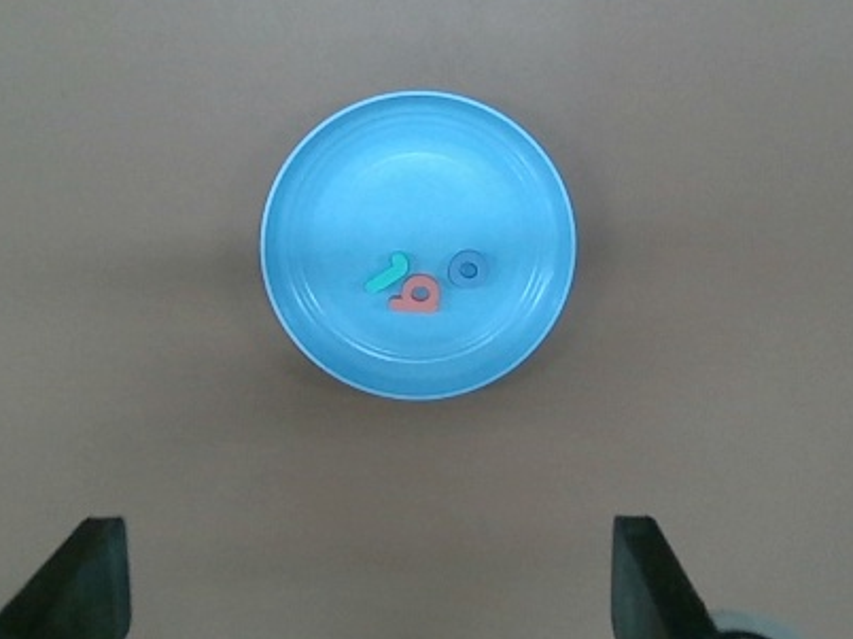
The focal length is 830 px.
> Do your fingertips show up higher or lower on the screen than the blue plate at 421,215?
Lower.
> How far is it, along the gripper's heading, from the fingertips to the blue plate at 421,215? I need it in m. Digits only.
0.37
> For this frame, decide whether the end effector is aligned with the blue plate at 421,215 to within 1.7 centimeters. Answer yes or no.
No.
